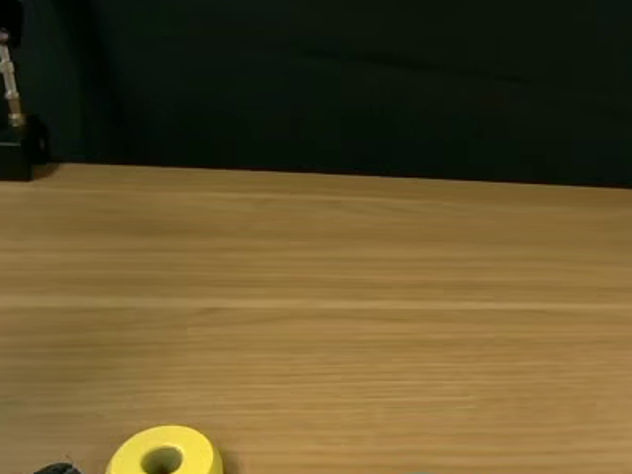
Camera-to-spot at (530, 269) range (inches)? Roughly 18.8 inches.
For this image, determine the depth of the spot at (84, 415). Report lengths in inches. Roughly 12.7 inches.
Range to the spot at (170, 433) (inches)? Roughly 11.3 inches.
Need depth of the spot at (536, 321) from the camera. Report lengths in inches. Roughly 16.3 inches.
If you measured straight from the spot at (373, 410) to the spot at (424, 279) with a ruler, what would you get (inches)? Roughly 5.9 inches.
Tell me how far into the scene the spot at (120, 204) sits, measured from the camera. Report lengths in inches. Roughly 21.5 inches.
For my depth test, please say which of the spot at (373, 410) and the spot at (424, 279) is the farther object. The spot at (424, 279).
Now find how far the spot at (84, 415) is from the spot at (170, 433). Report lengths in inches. Roughly 2.5 inches.
